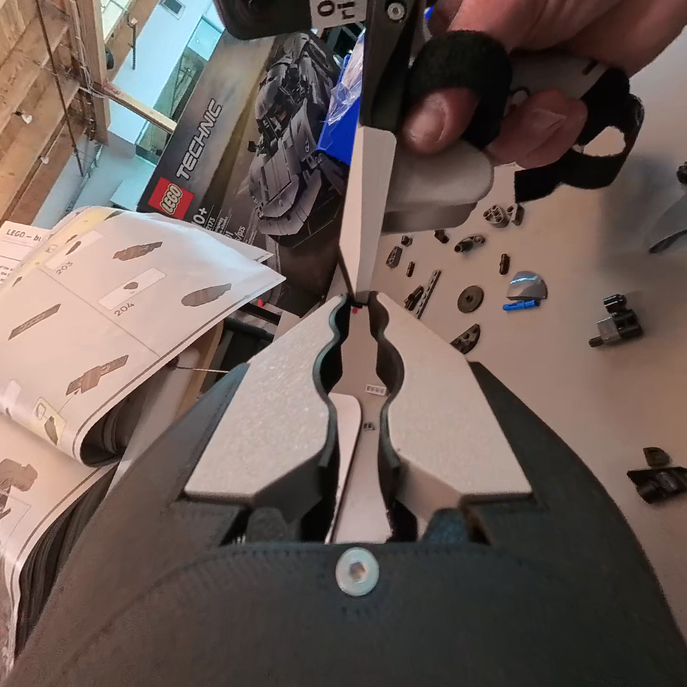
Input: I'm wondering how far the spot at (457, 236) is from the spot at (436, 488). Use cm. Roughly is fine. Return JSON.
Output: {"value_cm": 30}
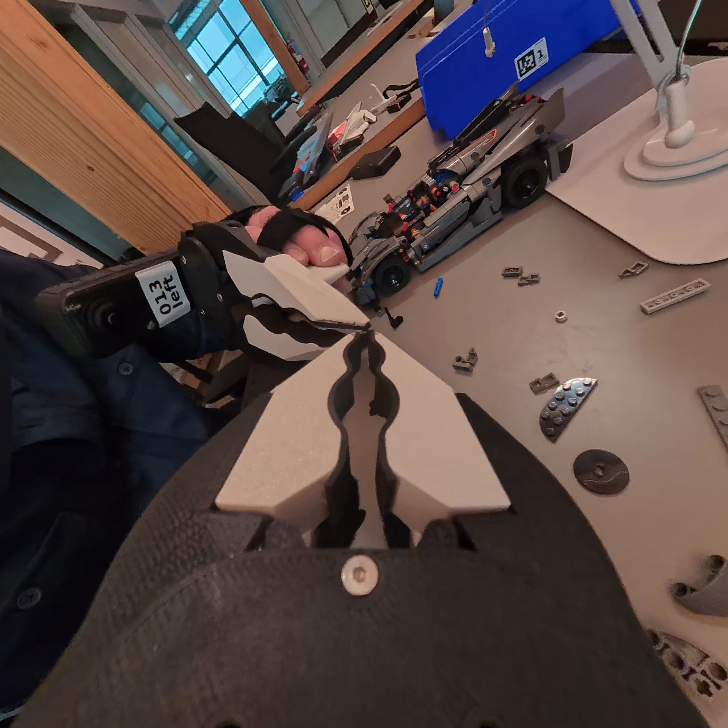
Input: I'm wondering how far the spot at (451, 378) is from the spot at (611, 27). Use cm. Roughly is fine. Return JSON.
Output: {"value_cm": 56}
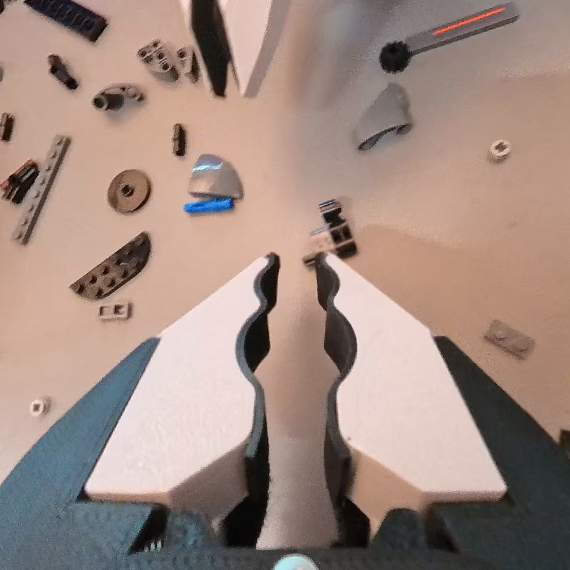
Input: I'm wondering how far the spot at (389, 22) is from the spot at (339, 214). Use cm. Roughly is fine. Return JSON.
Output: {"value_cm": 10}
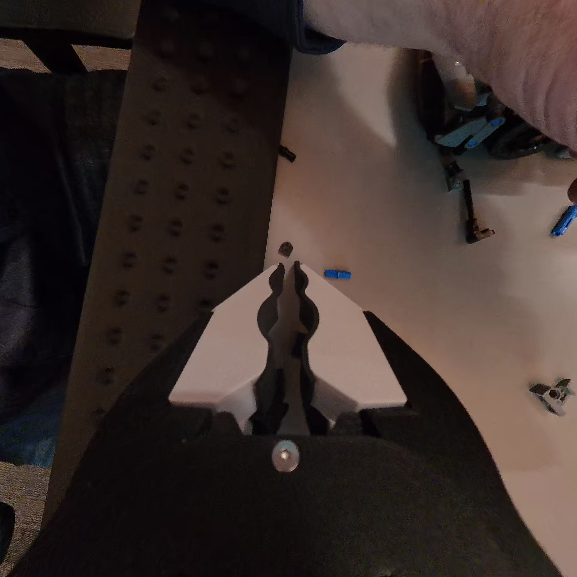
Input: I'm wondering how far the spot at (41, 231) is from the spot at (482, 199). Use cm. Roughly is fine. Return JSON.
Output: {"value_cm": 29}
